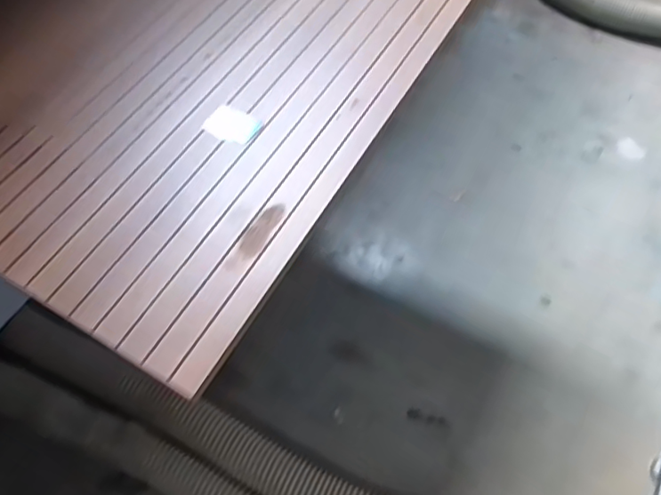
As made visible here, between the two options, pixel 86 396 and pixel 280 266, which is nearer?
pixel 280 266

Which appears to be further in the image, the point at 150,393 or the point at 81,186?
the point at 150,393

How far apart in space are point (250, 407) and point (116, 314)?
896 millimetres

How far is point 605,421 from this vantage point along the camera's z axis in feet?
4.231

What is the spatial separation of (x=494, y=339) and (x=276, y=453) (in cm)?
60.3

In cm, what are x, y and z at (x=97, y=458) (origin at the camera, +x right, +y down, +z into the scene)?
(-54.0, 48.4, 132.1)

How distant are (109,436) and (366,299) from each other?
0.708 m

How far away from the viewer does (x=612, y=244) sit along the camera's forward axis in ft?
5.077

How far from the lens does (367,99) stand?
26.32 inches

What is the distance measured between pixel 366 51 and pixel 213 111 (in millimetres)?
210

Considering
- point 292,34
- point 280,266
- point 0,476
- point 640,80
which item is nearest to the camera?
point 280,266

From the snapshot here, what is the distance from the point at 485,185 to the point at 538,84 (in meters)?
0.499

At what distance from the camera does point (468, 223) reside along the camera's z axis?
1612mm

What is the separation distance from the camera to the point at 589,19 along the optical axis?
214.1 centimetres

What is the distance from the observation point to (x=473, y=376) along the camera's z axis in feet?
4.648

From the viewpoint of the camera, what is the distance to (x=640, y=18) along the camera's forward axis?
2091mm

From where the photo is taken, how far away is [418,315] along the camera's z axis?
59.28 inches

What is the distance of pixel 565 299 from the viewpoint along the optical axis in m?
1.476

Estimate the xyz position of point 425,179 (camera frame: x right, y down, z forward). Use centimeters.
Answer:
(27.6, -20.3, 165.9)

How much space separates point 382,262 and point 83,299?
3.639ft

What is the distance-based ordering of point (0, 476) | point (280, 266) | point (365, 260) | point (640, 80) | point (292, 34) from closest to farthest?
point (280, 266) → point (292, 34) → point (0, 476) → point (365, 260) → point (640, 80)

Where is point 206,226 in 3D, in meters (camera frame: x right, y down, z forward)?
(-0.129, -0.023, 0.582)

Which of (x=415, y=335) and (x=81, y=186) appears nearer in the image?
(x=81, y=186)
